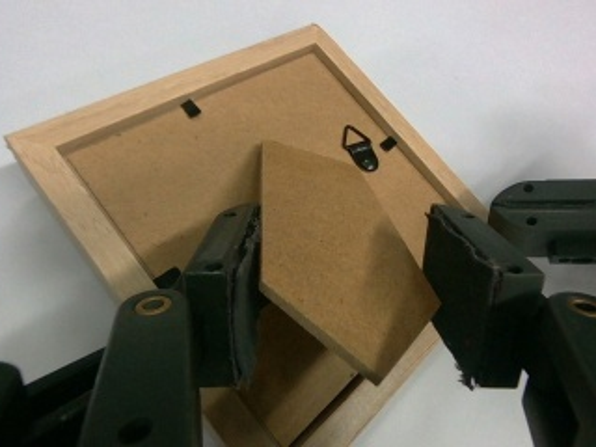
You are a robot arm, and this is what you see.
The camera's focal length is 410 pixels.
When you look at this photo, can you tell me which of the two, the spot at column 354, row 352 or the spot at column 2, row 326, is positioned farther away from the camera that took it? The farther one is the spot at column 2, row 326.
Could you estimate how far the spot at column 207, row 365 is from the camera? No need to be exact. Estimated at 0.07 m.
What distance is the spot at column 136, row 66 from the camera at? No need to be exact. Close to 0.17 m.
Give an estimate of the distance between the spot at column 2, row 326 and the spot at column 207, row 365. No need to be exact. approx 0.09 m
please estimate depth for the spot at column 176, row 84
No need to be exact. Maybe 0.13 m.
Report the depth value at the spot at column 4, row 196. No need to be exact. Depth: 0.13 m.
Estimate the camera's range to the spot at column 120, row 99. No need to be exact. Looks like 0.12 m.
